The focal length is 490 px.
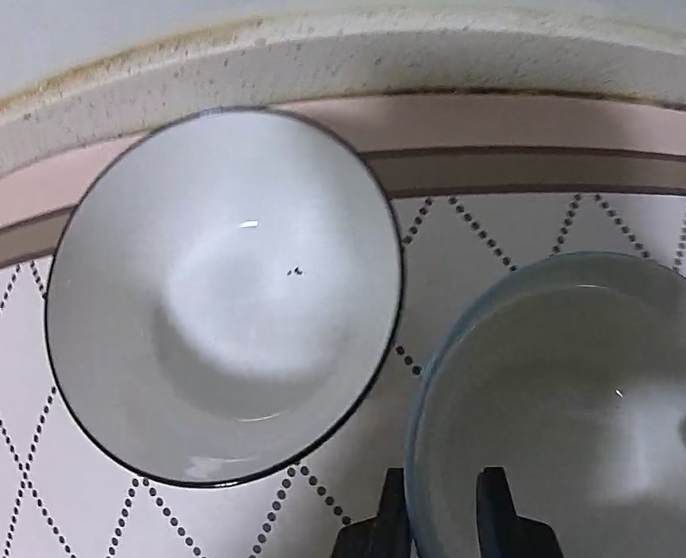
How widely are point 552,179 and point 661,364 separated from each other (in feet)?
0.389

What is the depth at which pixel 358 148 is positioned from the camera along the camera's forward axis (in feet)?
0.744

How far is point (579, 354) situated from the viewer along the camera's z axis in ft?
0.435

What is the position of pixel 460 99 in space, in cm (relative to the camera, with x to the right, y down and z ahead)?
(5.6, -9.3, 23.3)

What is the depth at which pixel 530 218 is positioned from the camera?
0.211 metres

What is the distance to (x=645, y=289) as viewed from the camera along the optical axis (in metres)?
0.123

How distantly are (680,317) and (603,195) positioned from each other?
0.362 feet

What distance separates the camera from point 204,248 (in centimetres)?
20.6

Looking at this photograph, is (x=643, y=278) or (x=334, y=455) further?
(x=334, y=455)

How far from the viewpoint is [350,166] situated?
0.162 metres

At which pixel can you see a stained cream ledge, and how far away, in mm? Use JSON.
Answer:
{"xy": [359, 54], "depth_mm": 218}

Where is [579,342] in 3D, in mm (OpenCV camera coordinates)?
(70, 18, 132)

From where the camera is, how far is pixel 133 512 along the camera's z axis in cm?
18.2

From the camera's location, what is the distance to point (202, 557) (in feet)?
0.571

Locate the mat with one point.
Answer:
(2, 451)

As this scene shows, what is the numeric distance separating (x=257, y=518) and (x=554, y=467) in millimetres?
119

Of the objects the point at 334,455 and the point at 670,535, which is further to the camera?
the point at 334,455

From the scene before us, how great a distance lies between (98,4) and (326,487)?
0.240m

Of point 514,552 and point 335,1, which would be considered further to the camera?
point 335,1
